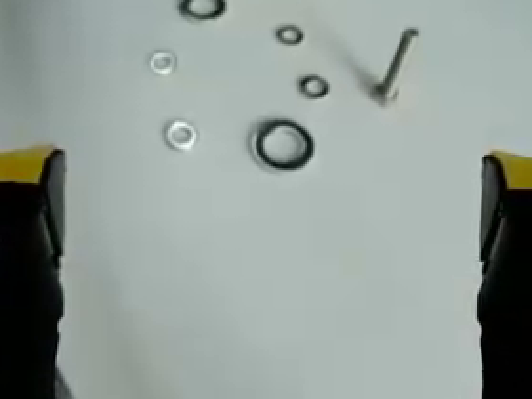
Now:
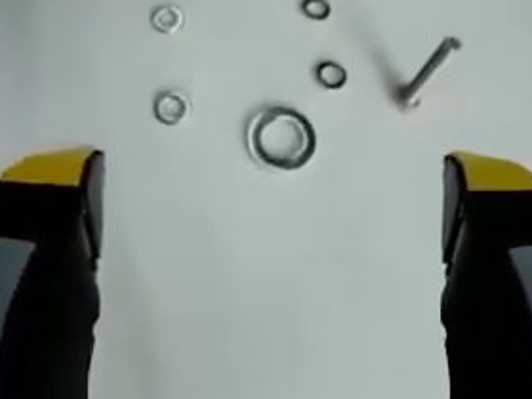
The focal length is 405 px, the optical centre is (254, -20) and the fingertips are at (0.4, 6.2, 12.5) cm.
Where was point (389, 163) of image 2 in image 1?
[381, 150]
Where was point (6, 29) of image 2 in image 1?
[15, 88]
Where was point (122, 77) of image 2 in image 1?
[131, 116]
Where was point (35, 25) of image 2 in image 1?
[42, 82]
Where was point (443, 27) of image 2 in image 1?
[404, 24]
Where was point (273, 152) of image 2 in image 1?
[277, 157]
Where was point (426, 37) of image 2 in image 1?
[391, 41]
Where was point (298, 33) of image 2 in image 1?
[278, 57]
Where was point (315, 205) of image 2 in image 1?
[321, 199]
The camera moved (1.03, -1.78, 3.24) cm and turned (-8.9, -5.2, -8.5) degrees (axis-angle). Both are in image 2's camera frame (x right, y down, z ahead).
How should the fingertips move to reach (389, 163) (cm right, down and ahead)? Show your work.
In image 1: (381, 150)
Lens distortion: significant, but it mostly cancels in the depth
With the camera's turn undone = (381, 150) rotated by (8.9, 5.2, 8.5) degrees = (393, 103)
Shift in y = 103 - 163 = -60 px
Pixels from centre = 103 - (-20) = 123 px
Depth = (focal length * move down - pixels from centre * move ahead) / shift = (405 * (-1.78) - 123 * 3.24) / (-60) = (-720.9 - 398.52) / (-60) = -1119.42 / (-60) = 18.7 cm
Right of the camera ≈ 7.0 cm
Down from the camera ≈ 9.5 cm
From the fingertips = (right, down, depth) - fingertips = (7.0, 9.5, 18.7) - (0.4, 6.2, 12.5) = (6.6, 3.3, 6.2) cm
Between the fingers? no
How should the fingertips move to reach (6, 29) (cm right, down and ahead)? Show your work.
In image 1: (15, 88)
Lens distortion: too large to triangulate
Depth by eye ≈ 21.6 cm
Right of the camera ≈ -15.4 cm
Down from the camera ≈ 3.1 cm
From the fingertips = (right, down, depth) - fingertips = (-15.4, 3.1, 21.6) - (0.4, 6.2, 12.5) = (-15.8, -3.1, 9.1) cm
Between the fingers? no
